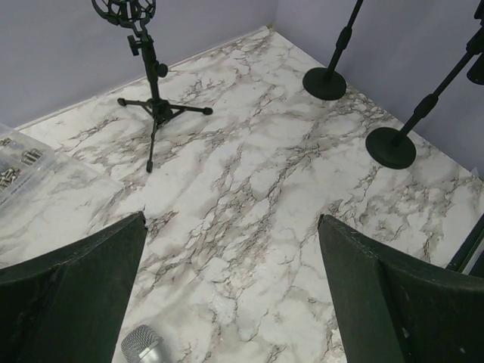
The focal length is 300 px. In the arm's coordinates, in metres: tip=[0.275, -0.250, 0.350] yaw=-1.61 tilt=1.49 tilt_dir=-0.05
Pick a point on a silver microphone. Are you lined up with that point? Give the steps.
Silver microphone: at (141, 347)
Spot straight below the gripper: (210, 331)
Gap right in the picture ≈ -0.084 m
Gap up in the picture ≈ -0.027 m
Picture right, in the arm's axes = (cos(yaw), sin(yaw)) = (cos(-1.61), sin(-1.61)) = (-0.039, -0.999)
Picture up, in the arm's axes = (-sin(yaw), cos(yaw)) = (0.999, -0.039)
Move = gap right × picture right + gap up × picture up = -0.084 × (-0.039, -0.999) + (-0.027) × (0.999, -0.039) = (-0.024, 0.085) m
Goal = tip + move = (0.275, -0.250) + (-0.024, 0.085) = (0.251, -0.165) m
Length of the move = √((-0.024)² + 0.085²) = 0.088 m
Lined up (within 0.02 m)? 0.088 ≥ 0.02, so no
